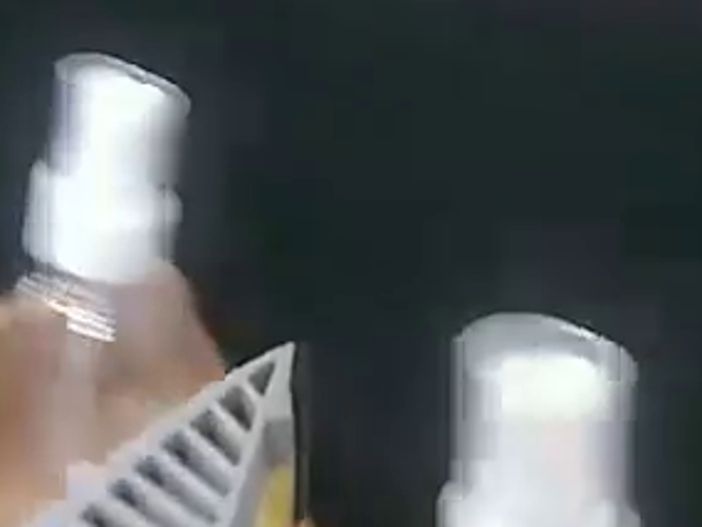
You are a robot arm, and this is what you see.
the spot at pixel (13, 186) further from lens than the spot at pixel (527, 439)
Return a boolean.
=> True
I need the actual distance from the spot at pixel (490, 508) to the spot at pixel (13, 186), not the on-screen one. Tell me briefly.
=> roughly 30.0 centimetres
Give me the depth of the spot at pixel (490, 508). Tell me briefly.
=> Depth: 17.4 centimetres.
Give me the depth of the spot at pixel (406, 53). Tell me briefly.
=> Roughly 50.1 centimetres from the viewpoint.
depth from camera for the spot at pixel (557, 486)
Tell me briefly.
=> It's roughly 16.9 centimetres from the lens.
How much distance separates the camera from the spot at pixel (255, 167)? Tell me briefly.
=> The camera is 44.8 centimetres from the spot at pixel (255, 167).
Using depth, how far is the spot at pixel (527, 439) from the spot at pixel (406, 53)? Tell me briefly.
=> Estimated: 35.6 centimetres.
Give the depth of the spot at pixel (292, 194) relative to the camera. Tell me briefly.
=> Approximately 44.0 centimetres.
